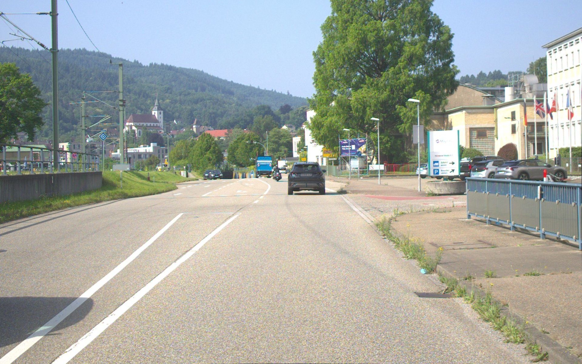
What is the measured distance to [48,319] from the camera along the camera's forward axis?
1045 cm

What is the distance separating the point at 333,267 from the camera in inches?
638

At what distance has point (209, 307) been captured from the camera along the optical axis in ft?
37.8

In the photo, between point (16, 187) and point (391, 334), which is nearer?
point (391, 334)

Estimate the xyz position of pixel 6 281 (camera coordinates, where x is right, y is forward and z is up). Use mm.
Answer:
(-3804, 13982, -1373)

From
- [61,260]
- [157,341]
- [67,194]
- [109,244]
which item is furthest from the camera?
[67,194]

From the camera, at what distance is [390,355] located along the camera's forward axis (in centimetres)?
866

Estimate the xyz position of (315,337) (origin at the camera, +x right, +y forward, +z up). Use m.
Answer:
(0.24, 9.51, -1.45)

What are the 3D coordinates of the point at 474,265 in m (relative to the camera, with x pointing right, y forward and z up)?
(2.66, 14.91, -1.25)

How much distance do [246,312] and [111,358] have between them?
2986 millimetres

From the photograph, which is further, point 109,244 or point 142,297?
point 109,244

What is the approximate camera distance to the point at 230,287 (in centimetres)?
1332

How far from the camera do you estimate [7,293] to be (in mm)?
12702

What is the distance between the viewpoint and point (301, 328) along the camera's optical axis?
1006 cm

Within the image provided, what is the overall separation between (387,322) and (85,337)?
3063mm

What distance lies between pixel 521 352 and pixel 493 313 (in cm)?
158

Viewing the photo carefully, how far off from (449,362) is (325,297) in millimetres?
4098

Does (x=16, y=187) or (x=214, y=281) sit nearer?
(x=214, y=281)

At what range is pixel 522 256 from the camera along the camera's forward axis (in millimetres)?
16138

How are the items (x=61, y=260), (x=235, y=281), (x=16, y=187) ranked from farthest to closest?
(x=16, y=187) > (x=61, y=260) > (x=235, y=281)

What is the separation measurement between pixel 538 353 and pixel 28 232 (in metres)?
17.2

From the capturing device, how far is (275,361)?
8300mm

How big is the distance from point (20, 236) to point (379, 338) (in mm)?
14596
